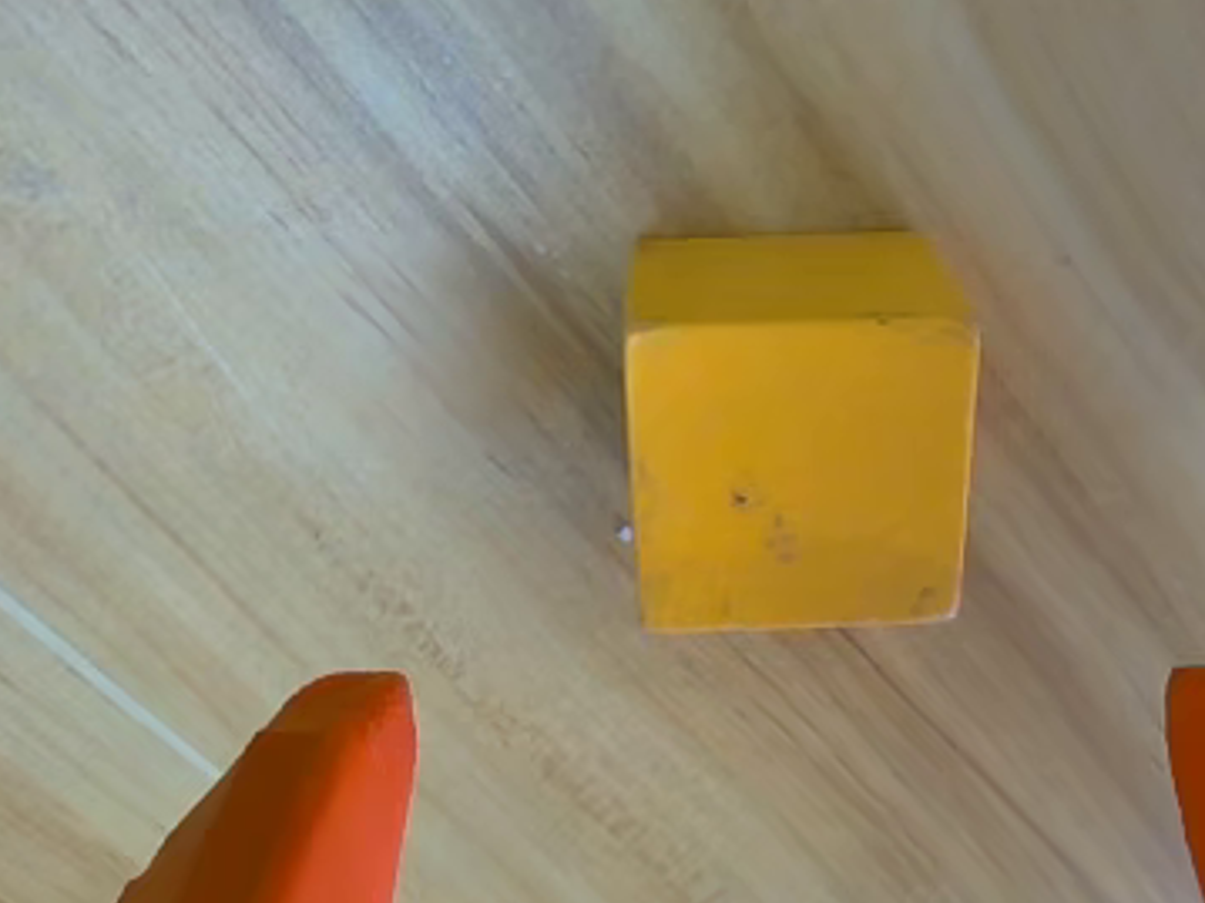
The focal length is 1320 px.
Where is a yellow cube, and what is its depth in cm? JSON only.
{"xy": [800, 431], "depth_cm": 15.4}
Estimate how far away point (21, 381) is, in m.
0.18
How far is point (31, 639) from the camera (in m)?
0.20
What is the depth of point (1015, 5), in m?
0.17
